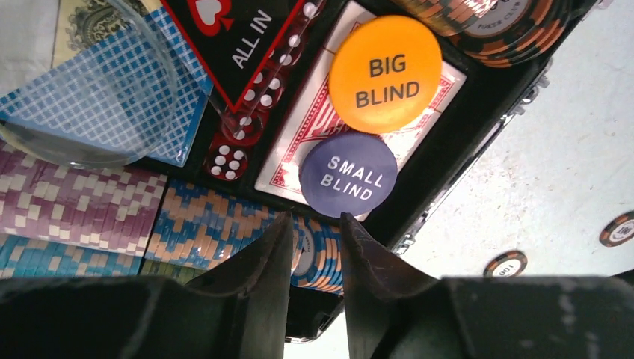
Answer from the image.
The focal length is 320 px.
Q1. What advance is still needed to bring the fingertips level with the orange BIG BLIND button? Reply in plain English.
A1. Around 3.5 cm to go.

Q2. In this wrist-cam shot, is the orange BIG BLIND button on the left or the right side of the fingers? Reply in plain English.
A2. Right!

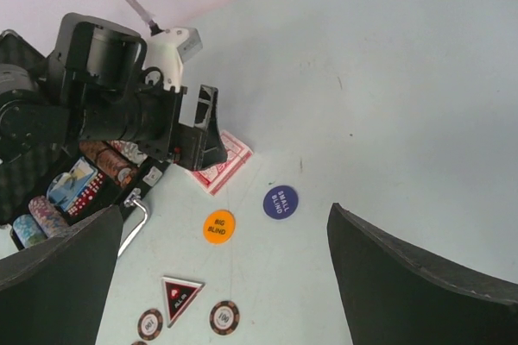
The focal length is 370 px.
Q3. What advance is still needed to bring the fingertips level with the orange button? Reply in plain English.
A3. Around 19.0 cm to go.

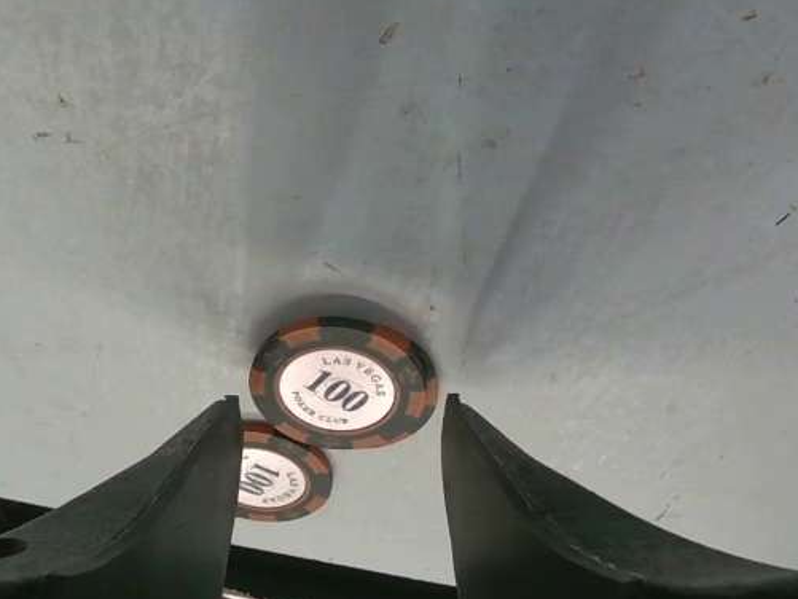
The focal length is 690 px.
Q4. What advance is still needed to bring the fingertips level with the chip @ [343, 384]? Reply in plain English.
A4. Around 0.8 cm to go.

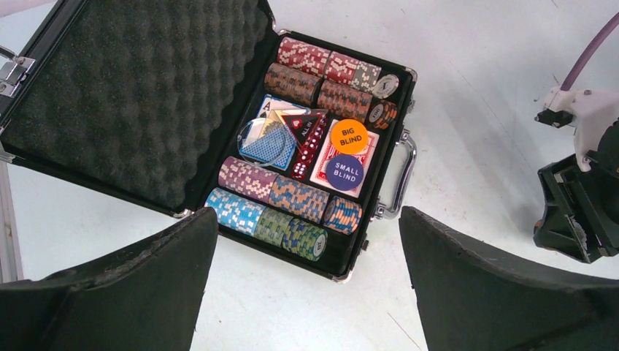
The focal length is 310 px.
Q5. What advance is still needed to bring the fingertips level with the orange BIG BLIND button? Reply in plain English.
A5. Around 22.4 cm to go.

